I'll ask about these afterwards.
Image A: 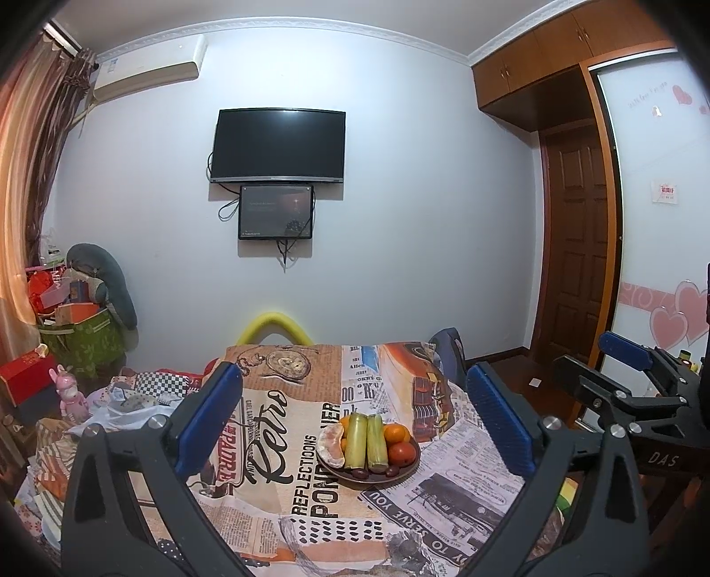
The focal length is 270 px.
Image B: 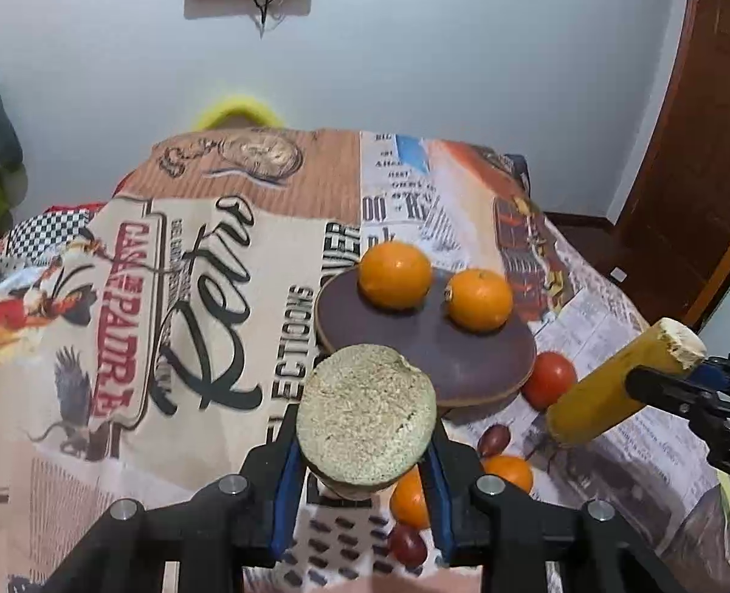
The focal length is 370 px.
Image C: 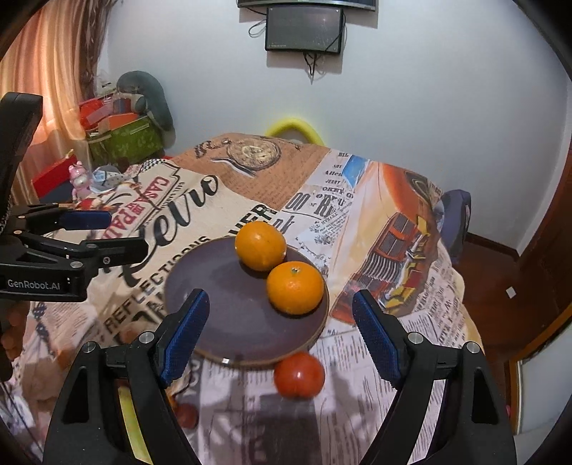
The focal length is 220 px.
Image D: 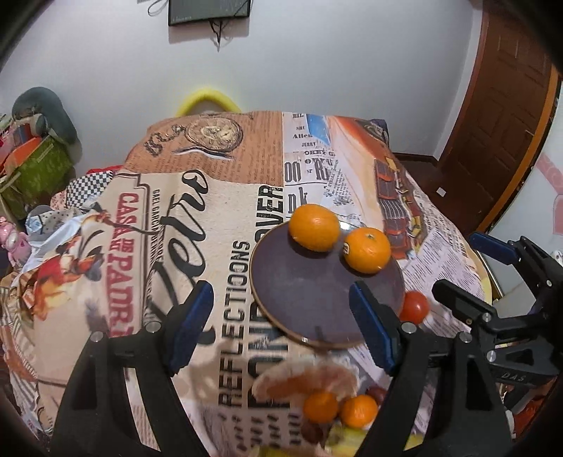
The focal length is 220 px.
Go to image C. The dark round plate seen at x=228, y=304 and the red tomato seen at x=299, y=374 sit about 0.4 ft from each other.
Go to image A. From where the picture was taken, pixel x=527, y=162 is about 6.0 ft away.
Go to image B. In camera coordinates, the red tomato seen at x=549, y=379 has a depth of 0.9 ft.
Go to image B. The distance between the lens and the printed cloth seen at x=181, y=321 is 0.9 ft.
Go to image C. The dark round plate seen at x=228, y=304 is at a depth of 0.8 ft.
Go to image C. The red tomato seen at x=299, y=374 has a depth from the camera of 0.5 ft.
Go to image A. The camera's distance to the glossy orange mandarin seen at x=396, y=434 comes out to 1.4 ft.
